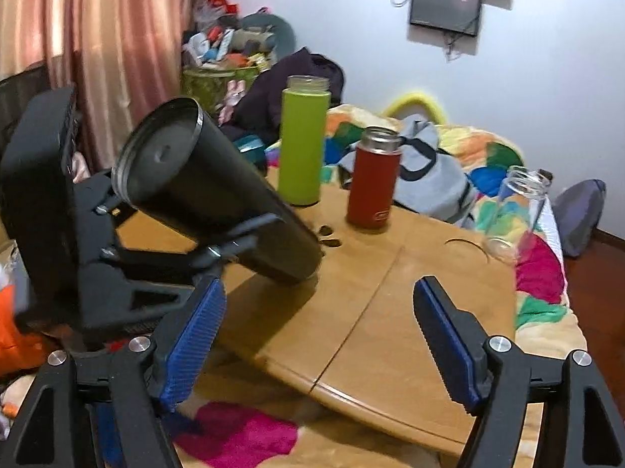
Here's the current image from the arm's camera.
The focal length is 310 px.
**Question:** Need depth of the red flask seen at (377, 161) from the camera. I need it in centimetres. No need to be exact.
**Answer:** 37 cm

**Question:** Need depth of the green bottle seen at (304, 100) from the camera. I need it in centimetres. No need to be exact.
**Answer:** 38 cm

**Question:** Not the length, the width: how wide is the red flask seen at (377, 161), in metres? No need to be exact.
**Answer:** 0.06 m

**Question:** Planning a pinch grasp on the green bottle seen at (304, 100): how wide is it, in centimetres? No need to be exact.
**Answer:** 6 cm

